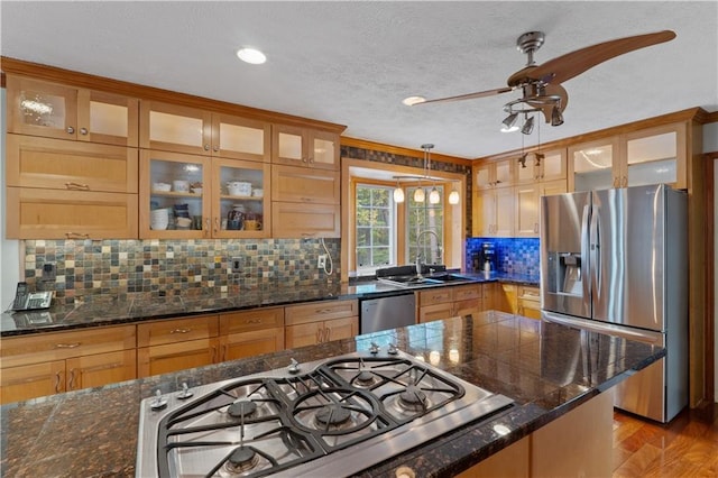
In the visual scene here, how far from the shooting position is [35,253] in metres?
2.27

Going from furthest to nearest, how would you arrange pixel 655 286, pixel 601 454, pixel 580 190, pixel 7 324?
pixel 580 190 → pixel 655 286 → pixel 7 324 → pixel 601 454

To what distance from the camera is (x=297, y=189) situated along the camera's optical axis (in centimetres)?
300

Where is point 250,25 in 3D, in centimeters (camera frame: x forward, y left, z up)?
(164, 51, 100)

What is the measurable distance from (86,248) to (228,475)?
2427 mm

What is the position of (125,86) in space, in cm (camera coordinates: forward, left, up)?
(229, 153, 100)

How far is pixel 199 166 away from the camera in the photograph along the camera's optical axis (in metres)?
2.61

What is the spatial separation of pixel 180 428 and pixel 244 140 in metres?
2.36

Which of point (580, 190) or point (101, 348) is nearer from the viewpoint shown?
point (101, 348)

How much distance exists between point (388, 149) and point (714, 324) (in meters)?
3.28

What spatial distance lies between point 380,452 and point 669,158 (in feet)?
11.6

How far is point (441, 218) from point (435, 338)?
331 cm

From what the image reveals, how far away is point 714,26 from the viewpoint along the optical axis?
1.64 meters

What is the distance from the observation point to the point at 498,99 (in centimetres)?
250

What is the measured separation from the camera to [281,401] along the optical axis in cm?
94

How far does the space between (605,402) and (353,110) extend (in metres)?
2.38

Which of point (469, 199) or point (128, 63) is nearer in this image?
point (128, 63)

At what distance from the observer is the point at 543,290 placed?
3316mm

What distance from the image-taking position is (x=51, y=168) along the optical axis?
212 cm

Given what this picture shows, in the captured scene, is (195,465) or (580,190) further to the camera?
(580,190)

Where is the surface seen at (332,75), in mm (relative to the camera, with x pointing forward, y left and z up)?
(2158, 163, 1007)

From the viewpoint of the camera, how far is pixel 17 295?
2143 millimetres

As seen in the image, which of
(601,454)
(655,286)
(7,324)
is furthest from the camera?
(655,286)
